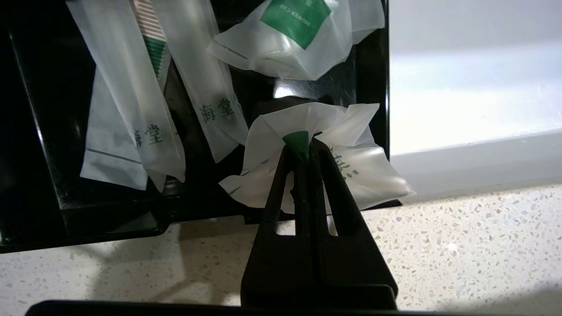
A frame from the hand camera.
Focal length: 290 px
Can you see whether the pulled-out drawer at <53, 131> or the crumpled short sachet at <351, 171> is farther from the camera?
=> The pulled-out drawer
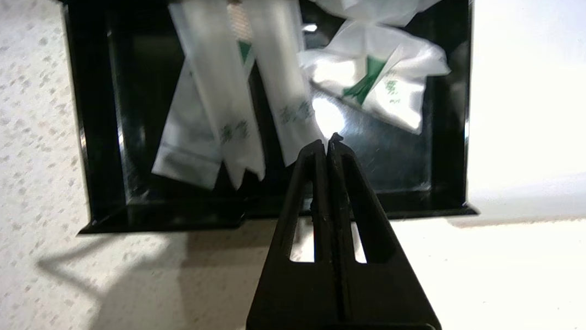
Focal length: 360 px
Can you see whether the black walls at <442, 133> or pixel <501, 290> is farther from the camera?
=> Pixel <501, 290>
